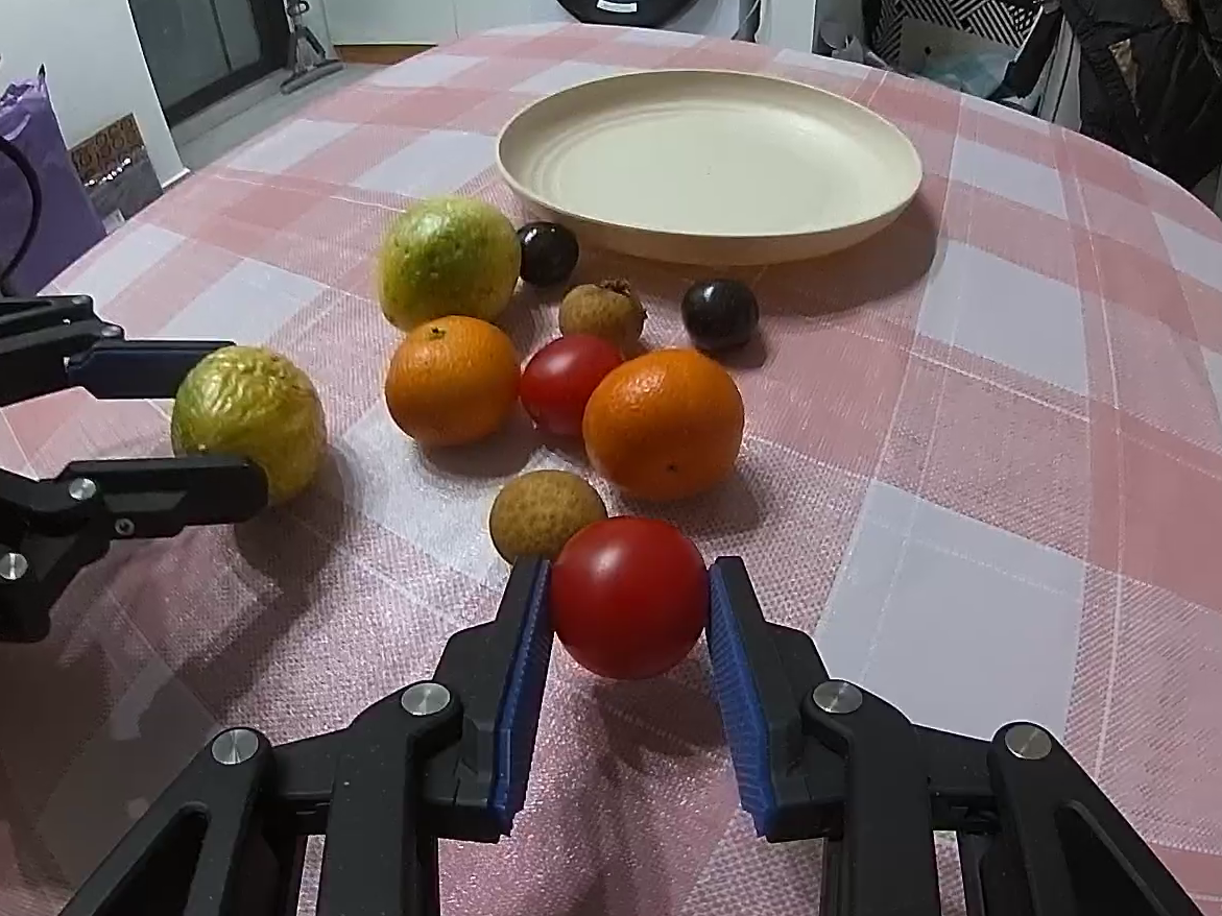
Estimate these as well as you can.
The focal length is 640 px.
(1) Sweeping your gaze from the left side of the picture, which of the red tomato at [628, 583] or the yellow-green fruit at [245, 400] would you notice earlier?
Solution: the yellow-green fruit
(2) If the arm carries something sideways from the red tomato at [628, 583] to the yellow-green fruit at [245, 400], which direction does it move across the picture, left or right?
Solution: left
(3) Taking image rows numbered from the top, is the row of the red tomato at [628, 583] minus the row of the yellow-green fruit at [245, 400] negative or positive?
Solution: positive
